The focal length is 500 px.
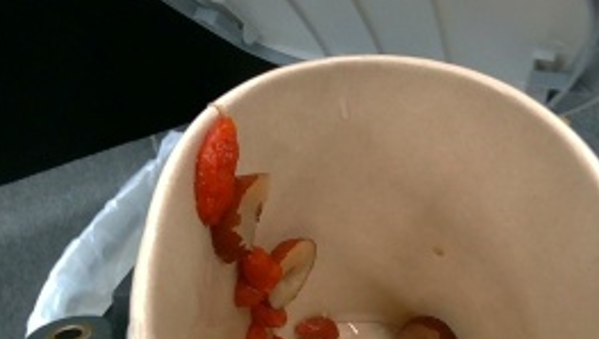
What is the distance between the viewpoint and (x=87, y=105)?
3.788 feet

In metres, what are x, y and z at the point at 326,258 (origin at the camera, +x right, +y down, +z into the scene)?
(0.009, 0.028, 0.155)

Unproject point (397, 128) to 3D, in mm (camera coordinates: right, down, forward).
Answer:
(23, -9, 116)

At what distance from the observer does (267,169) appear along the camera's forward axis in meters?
0.111

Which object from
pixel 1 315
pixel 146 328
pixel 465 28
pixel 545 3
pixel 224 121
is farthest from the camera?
pixel 1 315

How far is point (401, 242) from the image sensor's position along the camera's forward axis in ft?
0.481

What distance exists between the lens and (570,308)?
3.27 inches

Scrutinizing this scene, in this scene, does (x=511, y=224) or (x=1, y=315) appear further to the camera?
(x=1, y=315)

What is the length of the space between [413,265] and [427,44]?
0.100 meters

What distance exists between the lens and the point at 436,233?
0.442 feet

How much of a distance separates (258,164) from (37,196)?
63.62 inches

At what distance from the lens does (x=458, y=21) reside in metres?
0.180

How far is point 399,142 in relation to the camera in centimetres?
11.9

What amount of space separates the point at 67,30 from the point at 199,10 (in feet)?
2.889

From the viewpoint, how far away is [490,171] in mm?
103

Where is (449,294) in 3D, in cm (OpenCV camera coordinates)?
(4.5, 3.8, 14.4)

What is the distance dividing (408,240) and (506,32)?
8.5 cm

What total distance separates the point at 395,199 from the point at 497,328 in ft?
0.140

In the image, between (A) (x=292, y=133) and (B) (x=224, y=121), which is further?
(A) (x=292, y=133)

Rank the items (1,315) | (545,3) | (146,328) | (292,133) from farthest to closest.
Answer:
(1,315) → (545,3) → (292,133) → (146,328)

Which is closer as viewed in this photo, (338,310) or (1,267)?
(338,310)

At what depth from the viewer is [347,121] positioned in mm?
115

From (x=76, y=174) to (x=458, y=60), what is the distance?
156.5cm
